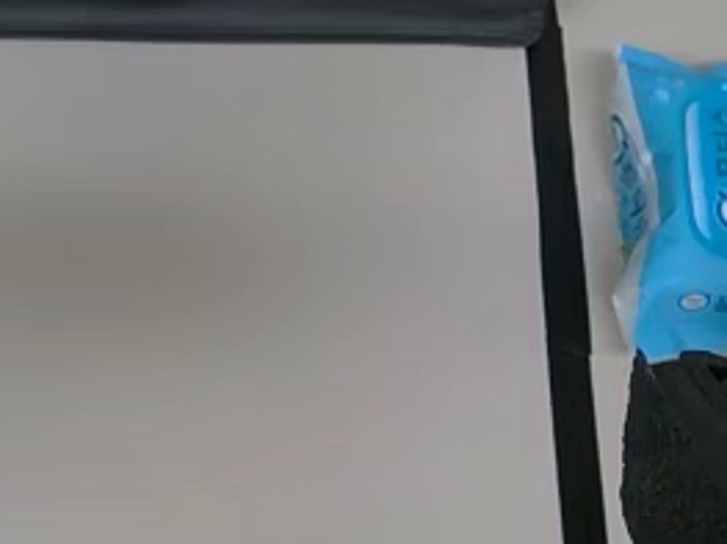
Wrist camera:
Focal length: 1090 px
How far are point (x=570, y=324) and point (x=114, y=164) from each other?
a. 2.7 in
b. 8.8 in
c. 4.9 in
b
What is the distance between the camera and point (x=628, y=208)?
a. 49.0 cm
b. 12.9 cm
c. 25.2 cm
a
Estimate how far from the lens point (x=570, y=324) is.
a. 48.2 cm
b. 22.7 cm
a
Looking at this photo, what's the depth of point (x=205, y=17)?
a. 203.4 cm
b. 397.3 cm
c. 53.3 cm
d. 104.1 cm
c
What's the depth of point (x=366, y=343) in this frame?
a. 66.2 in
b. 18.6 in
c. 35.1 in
b
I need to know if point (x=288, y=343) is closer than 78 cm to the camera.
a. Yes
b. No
a
